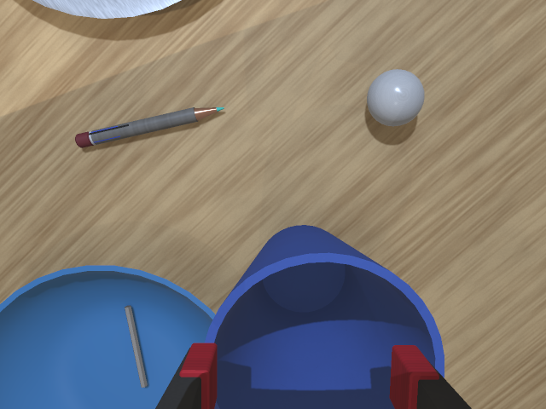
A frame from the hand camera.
Measured in 3D, the distance from the pen at pixel (143,126) to the cup at pixel (316,327) is 14.7 centimeters.
In the comparison between the bowl at pixel (91,339) and the ball at pixel (395,97), the closer to the camera is the ball.
From the viewpoint of this photo, the spot at pixel (360,76) is 22.9 centimeters away.
The distance from the bowl at pixel (91,339) to the ball at pixel (395,97) is 22.4 centimeters.
Going straight from the spot at pixel (489,41) to the spot at pixel (294,240) covers 16.3 centimeters.
Looking through the camera, the pen at pixel (143,126) is about 22.7 centimeters away.
The spot at pixel (298,363) and the cup at pixel (316,327) differ in depth, and the closer of them is the spot at pixel (298,363).
Between the spot at pixel (294,240) and the spot at pixel (495,339), the one more in the foreground is the spot at pixel (294,240).
